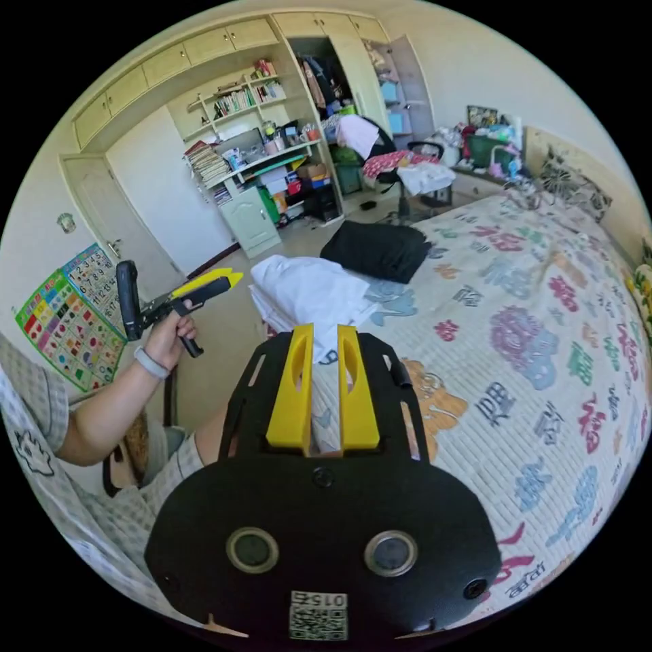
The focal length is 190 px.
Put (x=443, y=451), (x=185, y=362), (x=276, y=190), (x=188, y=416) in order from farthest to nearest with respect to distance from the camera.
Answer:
(x=276, y=190), (x=185, y=362), (x=188, y=416), (x=443, y=451)

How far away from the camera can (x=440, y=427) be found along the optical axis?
235mm

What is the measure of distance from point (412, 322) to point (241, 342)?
1121 millimetres

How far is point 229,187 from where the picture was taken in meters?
1.290

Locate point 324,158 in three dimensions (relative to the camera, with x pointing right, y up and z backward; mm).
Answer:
(-24, 1654, -1388)

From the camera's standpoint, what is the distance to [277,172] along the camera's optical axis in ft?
4.931

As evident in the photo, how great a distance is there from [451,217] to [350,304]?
0.644 metres

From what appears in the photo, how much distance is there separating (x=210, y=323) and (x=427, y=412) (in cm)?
166.3

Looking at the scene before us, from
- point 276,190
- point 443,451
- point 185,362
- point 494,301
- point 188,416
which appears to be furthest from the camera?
point 276,190

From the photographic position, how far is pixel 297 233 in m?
1.905

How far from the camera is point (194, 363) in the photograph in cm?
122.7

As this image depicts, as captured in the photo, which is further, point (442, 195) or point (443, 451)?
point (442, 195)

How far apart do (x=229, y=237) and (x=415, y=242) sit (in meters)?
2.405

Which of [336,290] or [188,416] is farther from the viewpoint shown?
[188,416]

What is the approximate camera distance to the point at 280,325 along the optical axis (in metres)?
0.407

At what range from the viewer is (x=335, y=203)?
1715 mm

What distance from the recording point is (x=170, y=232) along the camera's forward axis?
161.0 cm

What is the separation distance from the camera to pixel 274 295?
0.406 m

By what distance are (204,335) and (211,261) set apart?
1341mm

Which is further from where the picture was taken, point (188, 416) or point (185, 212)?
point (185, 212)

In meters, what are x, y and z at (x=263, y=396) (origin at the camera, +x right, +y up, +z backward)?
(-0.026, -0.026, -0.074)

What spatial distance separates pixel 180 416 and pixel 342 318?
131.9 centimetres

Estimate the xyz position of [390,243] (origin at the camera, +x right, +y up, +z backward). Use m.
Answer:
(0.155, 0.217, -0.425)
